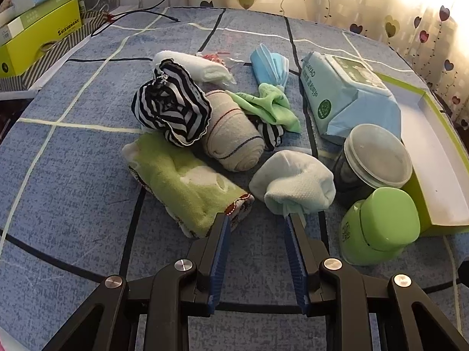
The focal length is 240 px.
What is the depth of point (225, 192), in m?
0.173
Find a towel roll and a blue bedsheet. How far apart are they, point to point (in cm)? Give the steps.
Towel roll: pixel (232, 139), depth ~ 19.4 cm
Blue bedsheet: pixel (81, 224), depth ~ 16.2 cm
Gap in the image plane ~ 15.4 cm
Depth gap = 19.4 - 16.2 = 3.2 cm
Distance = sqrt(gap in the image plane**2 + depth gap**2) = sqrt(15.4**2 + 3.2**2) = 15.7 cm
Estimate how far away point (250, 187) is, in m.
0.198
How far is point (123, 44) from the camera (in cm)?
35.3
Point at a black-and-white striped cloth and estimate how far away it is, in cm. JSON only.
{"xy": [171, 103], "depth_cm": 19.0}
